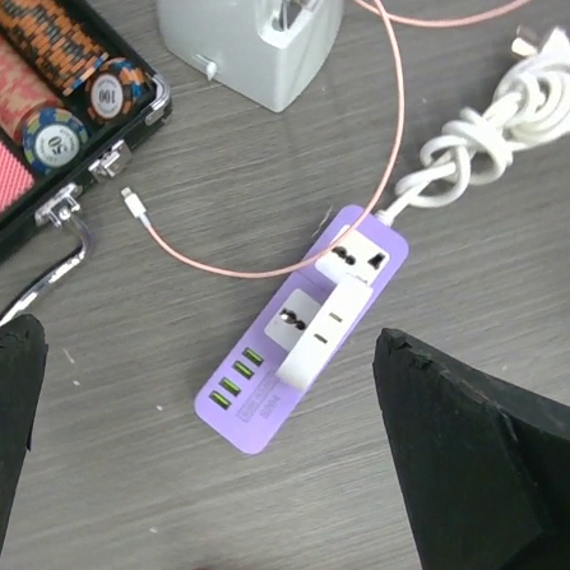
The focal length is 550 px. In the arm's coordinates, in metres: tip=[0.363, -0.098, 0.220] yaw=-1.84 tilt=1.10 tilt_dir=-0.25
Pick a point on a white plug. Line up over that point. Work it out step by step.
White plug: pixel (330, 325)
Going straight down, the gripper lands at: (225, 369)
Gap right in the picture ≈ 0.052 m
Gap up in the picture ≈ 0.018 m
Picture right, in the arm's axes = (cos(yaw), sin(yaw)) = (cos(-1.84), sin(-1.84)) = (-0.266, -0.964)
Picture up, in the arm's axes = (-sin(yaw), cos(yaw)) = (0.964, -0.266)
Move = gap right × picture right + gap up × picture up = 0.052 × (-0.266, -0.964) + 0.018 × (0.964, -0.266) = (0.004, -0.055) m
New position = tip + move = (0.363, -0.098) + (0.004, -0.055) = (0.367, -0.153) m
Length of the move = √(0.004² + (-0.055)²) = 0.055 m
Lined up to begin with (within 0.02 m)? 0.055 ≥ 0.02, so no
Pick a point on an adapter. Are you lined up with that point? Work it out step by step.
Adapter: pixel (342, 282)
Going straight down, the gripper lands at: (225, 369)
Gap right in the picture ≈ 0.059 m
Gap up in the picture ≈ 0.039 m
Picture right, in the arm's axes = (cos(yaw), sin(yaw)) = (cos(-1.84), sin(-1.84)) = (-0.266, -0.964)
Picture up, in the arm's axes = (-sin(yaw), cos(yaw)) = (0.964, -0.266)
Move = gap right × picture right + gap up × picture up = 0.059 × (-0.266, -0.964) + 0.039 × (0.964, -0.266) = (0.022, -0.067) m
New position = tip + move = (0.363, -0.098) + (0.022, -0.067) = (0.385, -0.165) m
Length of the move = √(0.022² + (-0.067)²) = 0.071 m
Lined up (within 0.02 m)? 0.071 ≥ 0.02, so no
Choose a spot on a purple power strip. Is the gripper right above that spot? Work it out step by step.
Purple power strip: pixel (245, 406)
Going straight down, the gripper lands at: (225, 369)
Gap right in the picture ≈ 0.011 m
Gap up in the picture ≈ -0.021 m
Picture right, in the arm's axes = (cos(yaw), sin(yaw)) = (cos(-1.84), sin(-1.84)) = (-0.266, -0.964)
Picture up, in the arm's axes = (-sin(yaw), cos(yaw)) = (0.964, -0.266)
Move = gap right × picture right + gap up × picture up = 0.011 × (-0.266, -0.964) + (-0.021) × (0.964, -0.266) = (-0.023, -0.005) m
New position = tip + move = (0.363, -0.098) + (-0.023, -0.005) = (0.340, -0.103) m
Length of the move = √((-0.023)² + (-0.005)²) = 0.024 m
Lined up (within 0.02 m)? 0.024 ≥ 0.02, so no
